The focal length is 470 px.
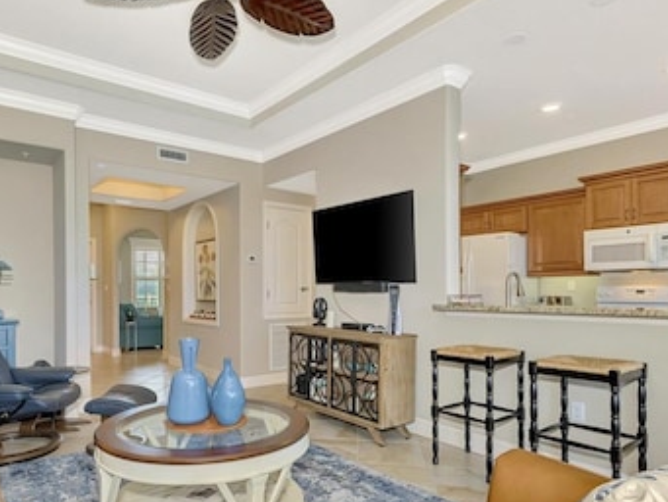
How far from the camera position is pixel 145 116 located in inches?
175

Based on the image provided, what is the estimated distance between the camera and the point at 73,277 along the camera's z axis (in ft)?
13.5

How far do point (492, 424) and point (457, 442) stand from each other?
0.69 metres

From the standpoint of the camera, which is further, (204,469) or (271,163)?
(271,163)

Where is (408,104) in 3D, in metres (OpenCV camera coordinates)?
(0.55, -1.15, 3.99)

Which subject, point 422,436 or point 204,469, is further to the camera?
point 422,436

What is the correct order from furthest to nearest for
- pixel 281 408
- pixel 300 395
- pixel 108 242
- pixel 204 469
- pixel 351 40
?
pixel 108 242 > pixel 300 395 > pixel 351 40 > pixel 281 408 > pixel 204 469

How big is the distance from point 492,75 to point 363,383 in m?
2.54

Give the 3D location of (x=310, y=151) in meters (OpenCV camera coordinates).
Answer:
(-0.30, -1.01, 5.01)

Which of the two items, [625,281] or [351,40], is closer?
[351,40]

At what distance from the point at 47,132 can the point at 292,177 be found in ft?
8.01

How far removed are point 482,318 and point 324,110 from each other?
90.6 inches

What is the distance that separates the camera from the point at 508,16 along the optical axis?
302cm

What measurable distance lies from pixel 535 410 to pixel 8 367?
374 cm

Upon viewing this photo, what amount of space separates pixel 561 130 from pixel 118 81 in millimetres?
4306

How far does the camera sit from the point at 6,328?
13.0 feet

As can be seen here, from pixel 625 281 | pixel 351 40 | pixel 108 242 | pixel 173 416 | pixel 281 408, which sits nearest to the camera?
pixel 173 416

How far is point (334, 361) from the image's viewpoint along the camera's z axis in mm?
3955

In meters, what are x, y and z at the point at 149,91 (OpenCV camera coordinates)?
(-1.58, -1.32, 3.91)

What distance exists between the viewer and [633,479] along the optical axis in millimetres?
993

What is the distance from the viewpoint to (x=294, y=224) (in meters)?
6.08

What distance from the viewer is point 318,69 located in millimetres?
3736

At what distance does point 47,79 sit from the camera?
3519mm
